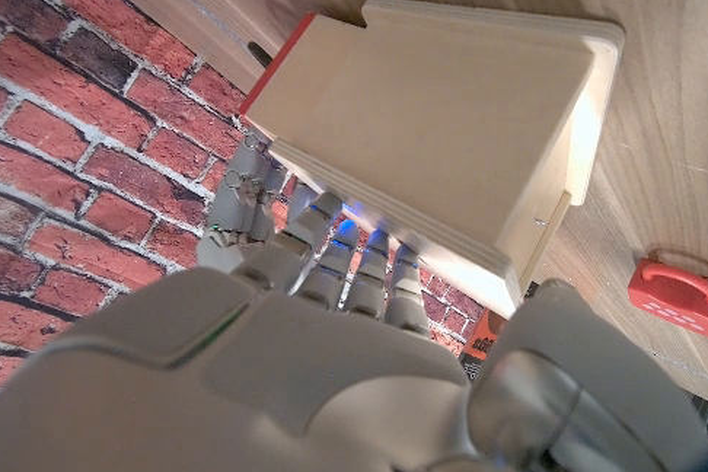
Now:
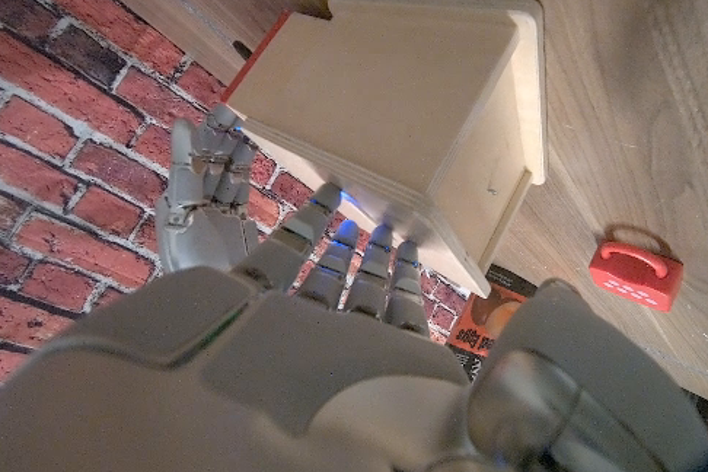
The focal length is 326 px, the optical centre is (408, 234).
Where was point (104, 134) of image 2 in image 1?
[115, 139]
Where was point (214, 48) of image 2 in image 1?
[227, 51]
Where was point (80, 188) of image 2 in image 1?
[92, 193]
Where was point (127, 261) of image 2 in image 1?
[139, 267]
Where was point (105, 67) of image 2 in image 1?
[116, 70]
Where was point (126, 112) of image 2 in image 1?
[137, 116]
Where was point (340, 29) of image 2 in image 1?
[376, 41]
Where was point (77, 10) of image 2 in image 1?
[88, 12]
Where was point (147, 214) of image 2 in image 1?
[159, 219]
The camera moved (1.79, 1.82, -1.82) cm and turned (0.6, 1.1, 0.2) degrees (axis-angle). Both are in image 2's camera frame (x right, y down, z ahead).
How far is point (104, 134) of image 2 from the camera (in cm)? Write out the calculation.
Same point in image 1: (115, 139)
Lens distortion: small, but non-square pixels can throw off triangulation
Depth by eye ≈ 57.6 cm
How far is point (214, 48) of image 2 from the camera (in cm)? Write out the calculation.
Same point in image 1: (227, 51)
Lens distortion: small, but non-square pixels can throw off triangulation
Depth by eye ≈ 47.8 cm
